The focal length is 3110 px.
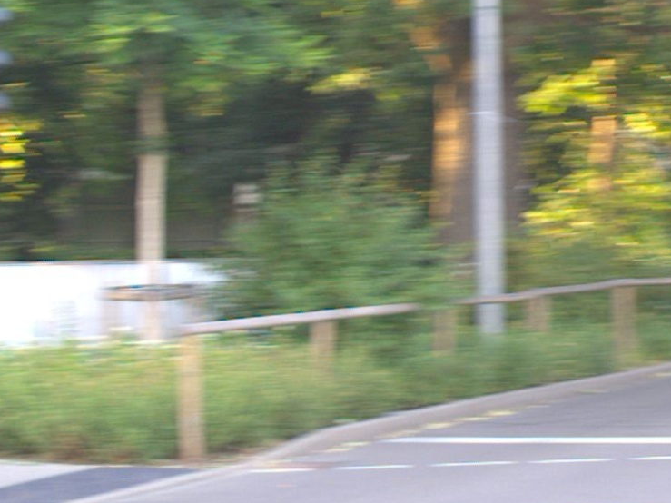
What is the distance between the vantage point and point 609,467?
21.4 m

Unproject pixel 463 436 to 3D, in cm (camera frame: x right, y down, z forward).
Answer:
(101, 145, 2457)

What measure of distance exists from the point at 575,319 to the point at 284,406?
860cm

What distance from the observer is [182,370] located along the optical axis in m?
24.1

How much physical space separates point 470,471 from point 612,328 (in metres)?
9.63

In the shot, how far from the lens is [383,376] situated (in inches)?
950

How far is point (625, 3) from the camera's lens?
1597 inches

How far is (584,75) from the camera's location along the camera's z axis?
42.1 meters

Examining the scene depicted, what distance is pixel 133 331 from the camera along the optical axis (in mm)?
27587

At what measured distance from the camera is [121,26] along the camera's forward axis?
24.0 meters

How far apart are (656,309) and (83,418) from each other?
14970 millimetres

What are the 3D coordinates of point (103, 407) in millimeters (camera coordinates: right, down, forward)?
(-1650, 1100, 22130)

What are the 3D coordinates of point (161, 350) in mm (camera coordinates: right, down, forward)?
(-1534, 861, 27408)

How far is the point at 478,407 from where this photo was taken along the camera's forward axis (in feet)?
86.3

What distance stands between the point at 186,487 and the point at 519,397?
280 inches

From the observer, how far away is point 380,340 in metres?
25.2
